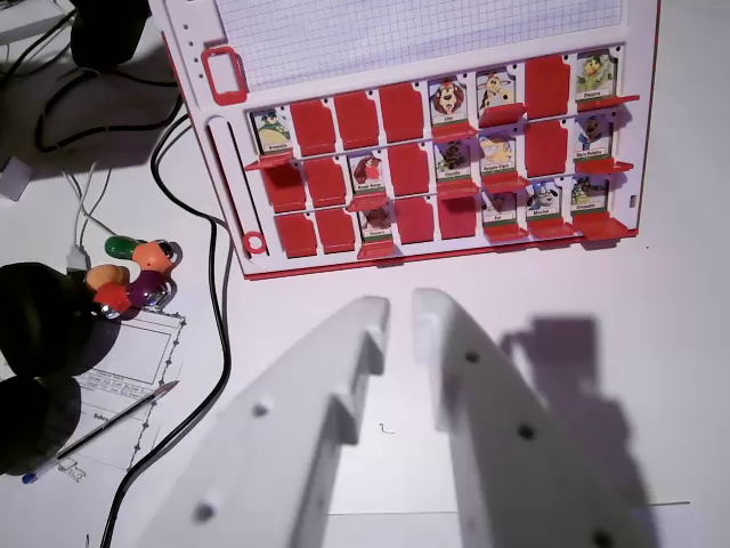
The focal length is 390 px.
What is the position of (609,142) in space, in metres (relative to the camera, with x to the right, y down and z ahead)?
(0.165, -0.080, 0.270)

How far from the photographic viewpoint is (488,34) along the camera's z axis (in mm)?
247

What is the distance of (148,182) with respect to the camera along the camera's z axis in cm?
39.7

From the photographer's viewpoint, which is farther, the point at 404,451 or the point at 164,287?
the point at 164,287

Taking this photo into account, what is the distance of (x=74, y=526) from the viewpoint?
0.958ft

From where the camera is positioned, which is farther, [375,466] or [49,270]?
[49,270]

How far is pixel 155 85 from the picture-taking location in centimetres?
44.8

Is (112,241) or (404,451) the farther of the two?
(112,241)

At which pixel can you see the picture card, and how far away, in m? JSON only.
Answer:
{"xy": [448, 102], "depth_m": 0.269}

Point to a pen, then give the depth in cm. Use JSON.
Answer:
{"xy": [97, 434], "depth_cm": 31.5}

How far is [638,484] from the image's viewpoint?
0.799 feet

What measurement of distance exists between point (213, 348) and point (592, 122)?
32.6 cm

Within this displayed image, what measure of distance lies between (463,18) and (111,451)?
0.400m

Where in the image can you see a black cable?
[220, 331]

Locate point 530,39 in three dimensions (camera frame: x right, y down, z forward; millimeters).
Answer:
(102, -137, 246)

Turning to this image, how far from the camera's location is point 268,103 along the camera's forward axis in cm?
27.2

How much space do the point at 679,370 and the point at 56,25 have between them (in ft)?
2.531

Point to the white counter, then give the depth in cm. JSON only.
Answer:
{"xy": [639, 377], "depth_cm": 26.4}

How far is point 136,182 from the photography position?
0.401m

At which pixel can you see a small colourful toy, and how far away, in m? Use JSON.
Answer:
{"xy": [147, 288], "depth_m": 0.334}

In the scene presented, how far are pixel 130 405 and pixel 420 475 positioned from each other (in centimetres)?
23.3

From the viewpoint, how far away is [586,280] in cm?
29.2
